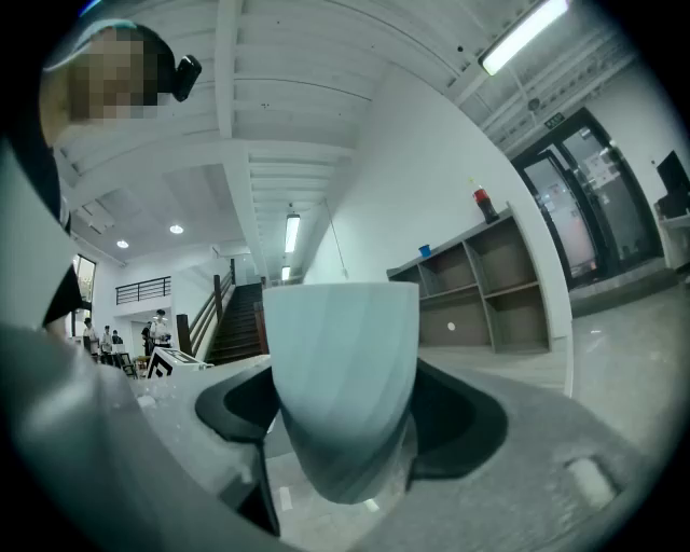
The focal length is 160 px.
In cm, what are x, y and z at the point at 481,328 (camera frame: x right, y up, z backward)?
(72.6, -28.1, -70.7)

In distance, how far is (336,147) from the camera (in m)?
1.462

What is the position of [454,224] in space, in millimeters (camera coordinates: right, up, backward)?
(604, 288, -793)

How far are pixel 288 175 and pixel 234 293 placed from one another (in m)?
4.385

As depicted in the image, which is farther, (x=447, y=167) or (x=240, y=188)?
(x=240, y=188)

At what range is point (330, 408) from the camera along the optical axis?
4.9cm

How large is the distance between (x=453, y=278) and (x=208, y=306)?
4605 mm

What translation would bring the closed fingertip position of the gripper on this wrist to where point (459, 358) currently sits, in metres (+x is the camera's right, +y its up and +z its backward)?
(0.579, -0.363, -0.567)

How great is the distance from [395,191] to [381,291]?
1350 millimetres

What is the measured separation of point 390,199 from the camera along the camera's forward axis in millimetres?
1227

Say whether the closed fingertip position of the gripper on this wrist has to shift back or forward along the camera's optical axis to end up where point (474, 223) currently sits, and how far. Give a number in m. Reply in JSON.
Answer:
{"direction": "forward", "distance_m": 0.578}

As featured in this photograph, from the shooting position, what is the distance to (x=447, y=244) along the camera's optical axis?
77.3cm

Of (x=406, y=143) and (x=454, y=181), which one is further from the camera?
(x=406, y=143)

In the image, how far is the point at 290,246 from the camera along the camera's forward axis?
9.653 feet

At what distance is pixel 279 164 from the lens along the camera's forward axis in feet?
5.456

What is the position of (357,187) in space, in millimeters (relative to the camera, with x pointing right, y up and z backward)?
(117, 957, -1617)

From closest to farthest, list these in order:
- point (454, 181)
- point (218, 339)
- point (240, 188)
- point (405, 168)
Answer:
point (454, 181) < point (405, 168) < point (240, 188) < point (218, 339)

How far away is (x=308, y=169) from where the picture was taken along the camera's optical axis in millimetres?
1887

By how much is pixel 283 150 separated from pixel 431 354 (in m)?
2.150

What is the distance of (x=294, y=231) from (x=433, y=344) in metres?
2.402

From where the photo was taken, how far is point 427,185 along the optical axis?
0.898 meters

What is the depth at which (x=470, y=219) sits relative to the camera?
2.308ft

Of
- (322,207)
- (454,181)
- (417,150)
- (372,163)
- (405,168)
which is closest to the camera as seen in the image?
(454,181)

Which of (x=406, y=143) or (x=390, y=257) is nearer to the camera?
(x=406, y=143)

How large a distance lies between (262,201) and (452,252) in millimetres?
2473

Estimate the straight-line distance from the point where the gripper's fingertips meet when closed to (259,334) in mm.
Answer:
2714

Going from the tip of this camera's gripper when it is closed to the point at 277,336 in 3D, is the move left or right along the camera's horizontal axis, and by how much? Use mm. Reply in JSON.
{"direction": "left", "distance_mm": 17}
